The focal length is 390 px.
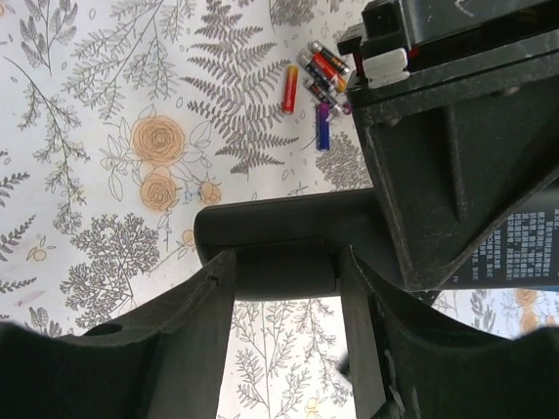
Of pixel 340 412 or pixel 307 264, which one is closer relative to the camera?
pixel 307 264

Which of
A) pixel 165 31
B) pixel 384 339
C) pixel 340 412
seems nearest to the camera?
pixel 384 339

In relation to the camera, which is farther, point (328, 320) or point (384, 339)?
point (328, 320)

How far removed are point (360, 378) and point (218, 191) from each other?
233mm

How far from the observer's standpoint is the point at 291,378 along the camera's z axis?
0.32m

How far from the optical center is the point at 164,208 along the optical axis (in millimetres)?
299

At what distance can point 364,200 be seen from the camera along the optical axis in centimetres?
14.6

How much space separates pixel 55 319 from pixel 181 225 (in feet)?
0.35

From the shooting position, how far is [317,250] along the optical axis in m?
0.15

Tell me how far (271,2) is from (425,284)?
307 mm

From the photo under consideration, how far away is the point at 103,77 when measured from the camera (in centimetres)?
29.2

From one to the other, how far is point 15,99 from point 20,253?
0.11 meters

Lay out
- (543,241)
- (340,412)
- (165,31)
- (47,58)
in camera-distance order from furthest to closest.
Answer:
(340,412) > (165,31) > (47,58) > (543,241)

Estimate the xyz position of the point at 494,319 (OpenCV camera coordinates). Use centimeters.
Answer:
(23.6, 12.1, 41.0)

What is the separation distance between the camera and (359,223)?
5.67 inches

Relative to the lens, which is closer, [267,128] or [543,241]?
[543,241]

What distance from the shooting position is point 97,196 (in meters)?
0.28

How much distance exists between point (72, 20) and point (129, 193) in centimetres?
13.6

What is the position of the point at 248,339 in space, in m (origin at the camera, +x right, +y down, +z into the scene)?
(-0.025, 0.105, 0.312)

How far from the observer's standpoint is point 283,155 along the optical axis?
0.34 m

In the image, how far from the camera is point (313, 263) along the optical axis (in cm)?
14.8

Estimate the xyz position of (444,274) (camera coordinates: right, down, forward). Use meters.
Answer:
(0.060, 0.024, 0.137)

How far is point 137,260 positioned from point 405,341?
257 mm
